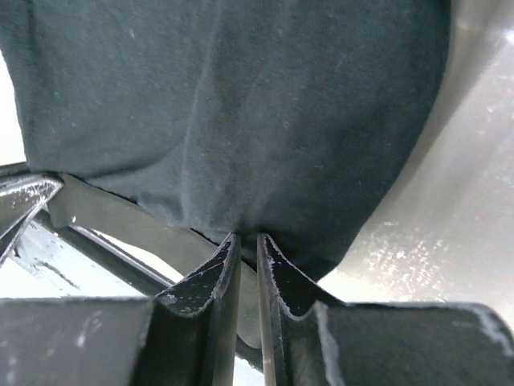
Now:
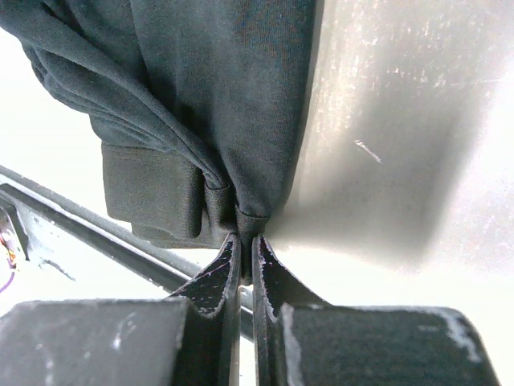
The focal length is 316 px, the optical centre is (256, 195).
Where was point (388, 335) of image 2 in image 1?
on the gripper
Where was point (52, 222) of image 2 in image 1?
[55, 234]
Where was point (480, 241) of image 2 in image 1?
out of view
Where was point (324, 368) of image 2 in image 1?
on the gripper
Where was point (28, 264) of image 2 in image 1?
[17, 261]
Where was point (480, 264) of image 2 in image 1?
out of view
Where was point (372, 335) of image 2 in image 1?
on the gripper
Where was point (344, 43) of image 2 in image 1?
[456, 230]
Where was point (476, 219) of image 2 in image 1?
out of view
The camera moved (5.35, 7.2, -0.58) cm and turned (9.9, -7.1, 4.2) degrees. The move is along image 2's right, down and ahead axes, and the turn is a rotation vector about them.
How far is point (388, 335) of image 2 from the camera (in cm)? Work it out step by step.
Same point in image 1: it moves with the camera, so can't triangulate
Depth by eye ≈ 3.2 cm
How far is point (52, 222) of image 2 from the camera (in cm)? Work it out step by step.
Same point in image 1: (55, 234)
Lens distortion: small
With the camera's turn undone = (55, 234) rotated by (-9.9, 7.1, -4.2) degrees = (105, 300)
Shift in y = 300 - 222 = 78 px
Pixels from centre = 300 - 195 = 105 px
Depth = (focal length · move down - pixels from centre · move ahead) / shift = (316 · 7.2 - 105 · (-0.58)) / 78 = (2275.2 - (-60.9)) / 78 = 2336.1 / 78 = 29.9 cm
